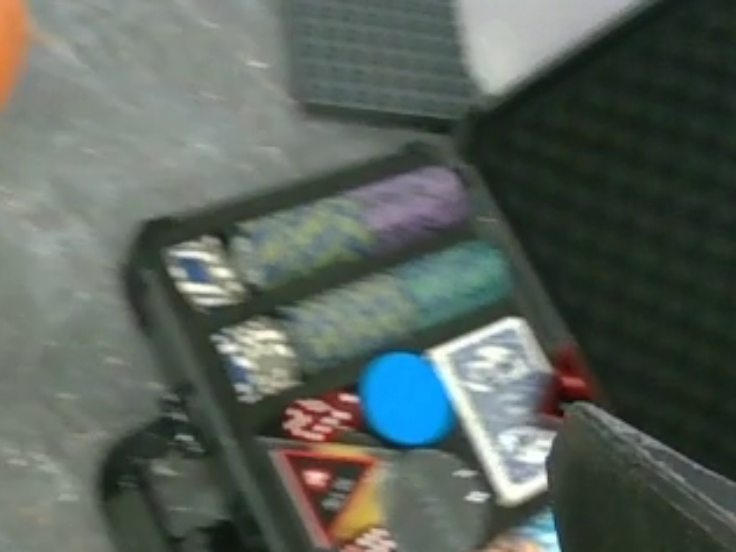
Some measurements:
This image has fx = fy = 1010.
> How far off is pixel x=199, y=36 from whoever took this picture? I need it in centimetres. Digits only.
64.8
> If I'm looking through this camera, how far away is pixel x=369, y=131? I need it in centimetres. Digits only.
67.3
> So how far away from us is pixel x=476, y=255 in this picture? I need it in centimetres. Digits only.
58.4
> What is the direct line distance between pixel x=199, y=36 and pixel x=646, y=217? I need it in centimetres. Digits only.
29.8
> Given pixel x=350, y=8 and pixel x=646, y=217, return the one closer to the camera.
pixel x=646, y=217
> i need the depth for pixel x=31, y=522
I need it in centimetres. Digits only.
48.1
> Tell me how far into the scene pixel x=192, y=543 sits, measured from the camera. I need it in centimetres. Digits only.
49.1
